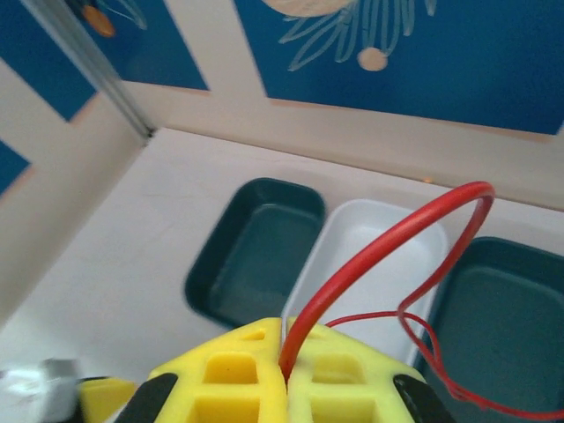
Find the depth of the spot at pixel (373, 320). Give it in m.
0.479 meters
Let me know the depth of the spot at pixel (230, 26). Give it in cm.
50.0 centimeters
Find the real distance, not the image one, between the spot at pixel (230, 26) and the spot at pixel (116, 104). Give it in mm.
419 millimeters
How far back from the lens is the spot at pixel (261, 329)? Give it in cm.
8.3 centimeters
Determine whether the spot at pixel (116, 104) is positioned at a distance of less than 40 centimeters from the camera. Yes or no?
No
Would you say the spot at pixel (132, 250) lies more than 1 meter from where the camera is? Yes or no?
No
